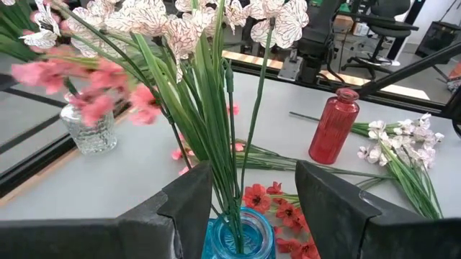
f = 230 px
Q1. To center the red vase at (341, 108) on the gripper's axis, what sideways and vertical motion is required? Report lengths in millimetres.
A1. Right by 161 millimetres, then down by 36 millimetres

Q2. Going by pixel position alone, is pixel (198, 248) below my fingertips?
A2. Yes

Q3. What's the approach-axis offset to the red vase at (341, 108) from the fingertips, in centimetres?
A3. 26.1 centimetres

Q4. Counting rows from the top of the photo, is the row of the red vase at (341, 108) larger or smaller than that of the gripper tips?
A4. Smaller

